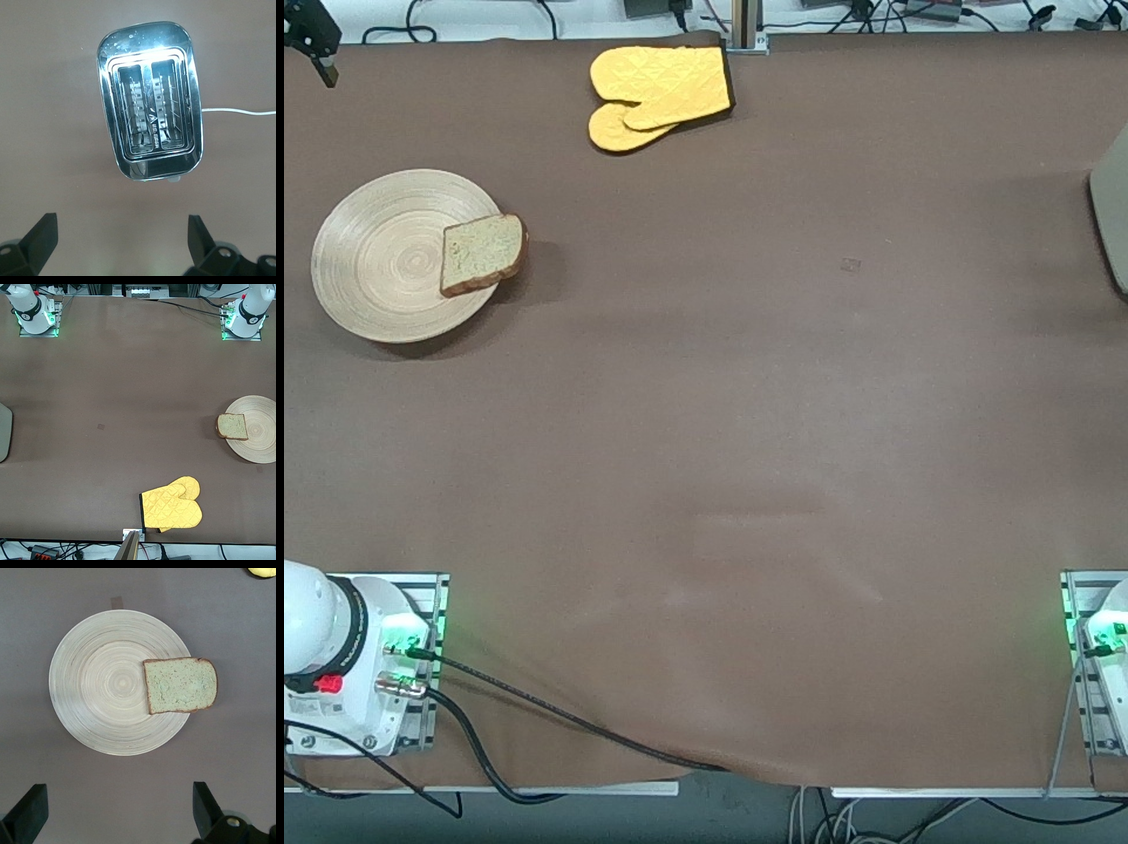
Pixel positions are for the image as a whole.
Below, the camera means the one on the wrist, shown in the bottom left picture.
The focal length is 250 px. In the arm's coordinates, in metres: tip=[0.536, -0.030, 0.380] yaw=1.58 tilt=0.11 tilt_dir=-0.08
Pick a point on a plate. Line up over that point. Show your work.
Plate: pixel (97, 685)
Spot straight below the gripper: (133, 688)
Error right in the picture ≈ -0.079 m
Error up in the picture ≈ 0.009 m
Picture right, in the arm's axes = (cos(yaw), sin(yaw)) = (cos(1.58), sin(1.58)) = (-0.009, 1.000)
Picture up, in the arm's axes = (-sin(yaw), cos(yaw)) = (-1.000, -0.009)
Move = error right · picture right + error up · picture up = -0.079 · (-0.009, 1.000) + 0.009 · (-1.000, -0.009) = (-0.008, -0.079) m
Target = tip + move = (0.536, -0.030) + (-0.008, -0.079) = (0.528, -0.109) m
Length of the move = √((-0.008)² + (-0.079)²) = 0.079 m
Lined up before moving (within 0.02 m)? 0.079 ≥ 0.02, so no
